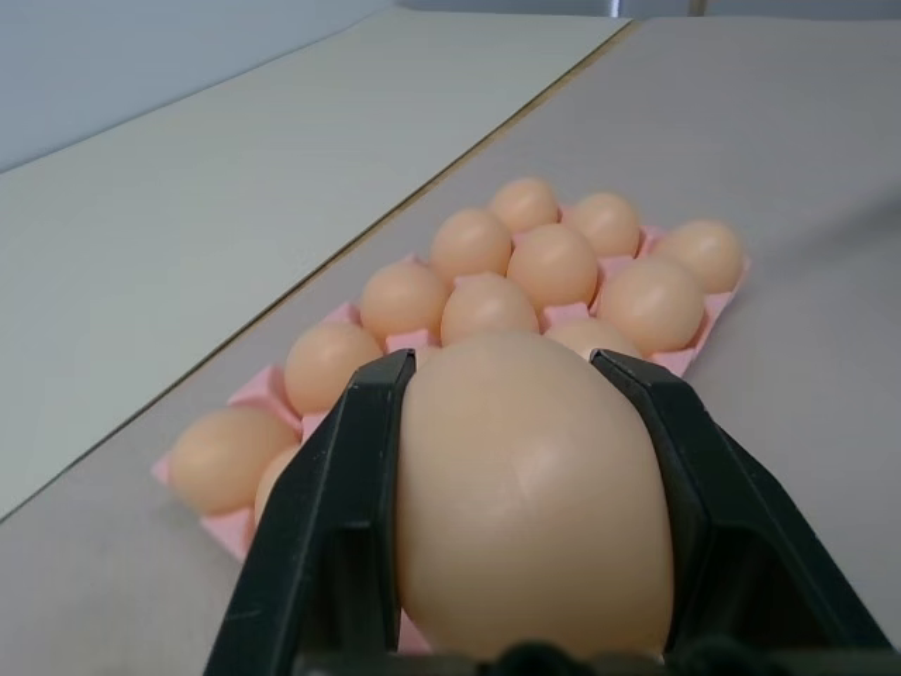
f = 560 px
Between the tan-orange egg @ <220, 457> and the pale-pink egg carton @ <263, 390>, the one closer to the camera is the tan-orange egg.
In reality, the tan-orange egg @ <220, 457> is 0.035 m wide.
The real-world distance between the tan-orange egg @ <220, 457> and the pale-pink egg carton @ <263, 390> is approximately 0.038 m.
